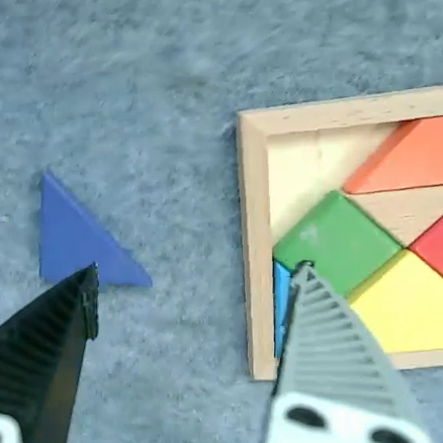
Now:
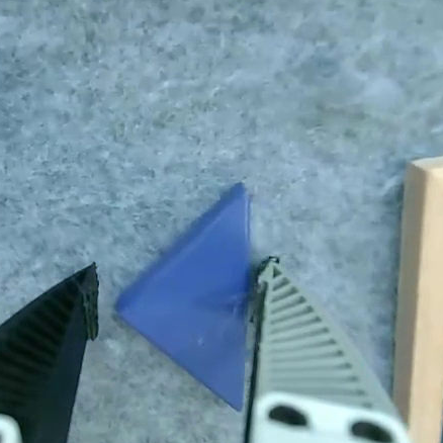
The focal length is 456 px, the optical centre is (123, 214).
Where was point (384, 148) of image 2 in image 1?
[221, 103]
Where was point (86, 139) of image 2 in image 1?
[28, 98]
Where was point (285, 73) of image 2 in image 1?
[152, 54]
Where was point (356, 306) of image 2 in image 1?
[214, 213]
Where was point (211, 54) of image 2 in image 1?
[104, 41]
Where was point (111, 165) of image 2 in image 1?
[45, 116]
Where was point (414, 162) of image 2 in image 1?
[239, 112]
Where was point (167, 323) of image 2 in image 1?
[86, 224]
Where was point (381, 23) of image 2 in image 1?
[209, 22]
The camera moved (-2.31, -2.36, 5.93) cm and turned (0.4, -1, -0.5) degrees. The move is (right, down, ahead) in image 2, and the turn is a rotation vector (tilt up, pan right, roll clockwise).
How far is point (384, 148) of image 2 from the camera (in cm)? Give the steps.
Same point in image 1: (221, 103)
Lens distortion: small
With the camera's turn undone = (221, 103) rotated by (-0.4, 1, 0.5) degrees = (230, 107)
Shift in x = 230 - 384 = -154 px
Pixels from centre = 230 - 123 = 107 px
Depth = (focal length * move right - pixels from centre * move ahead) / shift = (456 * (-2.31) - 107 * 5.93) / (-154) = (-1053.36 - 634.51) / (-154) = -1687.87 / (-154) = 11.0 cm
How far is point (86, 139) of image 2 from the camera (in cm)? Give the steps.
Same point in image 1: (28, 98)
Lens distortion: small
With the camera's turn undone = (28, 98) rotated by (-0.4, 1, 0.5) degrees = (37, 101)
Shift in x = 37 - 86 = -49 px
Pixels from centre = 37 - 123 = -86 px
Depth = (focal length * move right - pixels from centre * move ahead) / shift = (456 * (-2.31) - (-86) * 5.93) / (-49) = (-1053.36 - (-509.98)) / (-49) = -543.38 / (-49) = 11.1 cm
